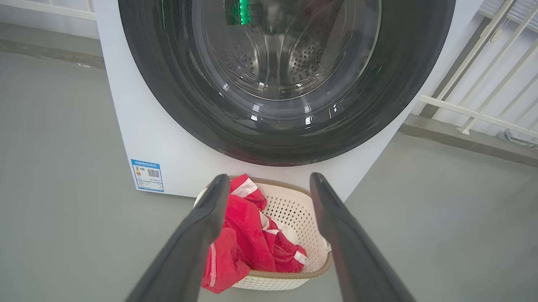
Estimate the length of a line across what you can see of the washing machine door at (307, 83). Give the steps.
Actual size ≈ 48.4 cm
Edge pixels: (146, 83), (423, 83)
Size in the image = 423 − 146 = 277 px
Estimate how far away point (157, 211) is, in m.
0.566
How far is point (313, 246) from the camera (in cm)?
50.2
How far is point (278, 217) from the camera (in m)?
0.612
